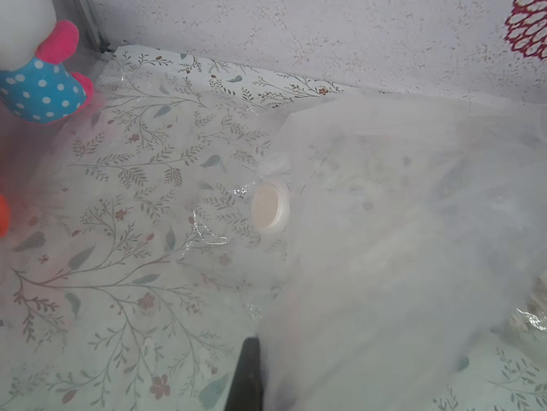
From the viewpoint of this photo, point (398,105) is 45 cm away.
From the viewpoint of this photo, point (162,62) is 45 cm away.
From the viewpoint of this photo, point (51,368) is 25 cm away.
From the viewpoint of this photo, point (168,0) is 42 cm away.
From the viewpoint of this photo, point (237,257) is 32 cm away.
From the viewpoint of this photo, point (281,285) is 30 cm away.
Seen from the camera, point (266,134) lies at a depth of 40 cm.
